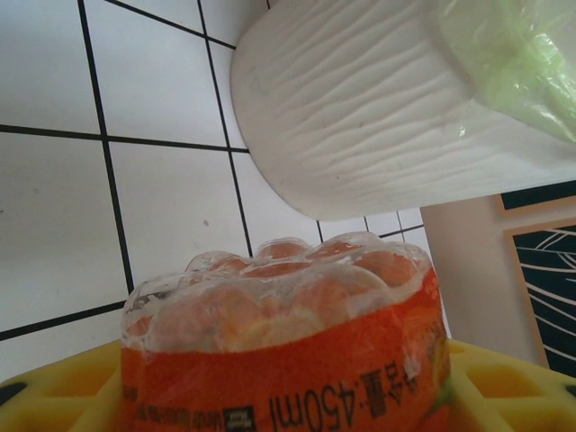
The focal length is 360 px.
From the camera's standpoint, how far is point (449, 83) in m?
0.194

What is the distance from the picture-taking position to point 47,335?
172 mm

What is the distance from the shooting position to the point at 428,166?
0.238 m

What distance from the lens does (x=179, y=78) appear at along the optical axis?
0.269 metres

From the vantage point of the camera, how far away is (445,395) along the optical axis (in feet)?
0.208

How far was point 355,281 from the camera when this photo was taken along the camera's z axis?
66mm

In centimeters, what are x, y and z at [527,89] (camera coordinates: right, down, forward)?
(11.8, -6.3, 17.3)

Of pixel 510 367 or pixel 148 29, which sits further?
pixel 148 29

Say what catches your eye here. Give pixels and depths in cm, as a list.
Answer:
- orange-labelled plastic bottle (288, 360): 5.5 cm

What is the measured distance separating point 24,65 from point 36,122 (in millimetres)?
32

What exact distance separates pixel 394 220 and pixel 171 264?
354mm

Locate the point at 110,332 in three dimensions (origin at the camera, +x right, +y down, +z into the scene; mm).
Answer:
(-96, 63, 193)

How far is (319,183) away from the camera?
0.953 ft

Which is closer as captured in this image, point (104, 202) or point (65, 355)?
point (65, 355)

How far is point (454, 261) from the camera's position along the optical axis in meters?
0.617

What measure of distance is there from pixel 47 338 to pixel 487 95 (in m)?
0.255

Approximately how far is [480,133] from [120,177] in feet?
0.707

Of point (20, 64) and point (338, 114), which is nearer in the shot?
point (20, 64)
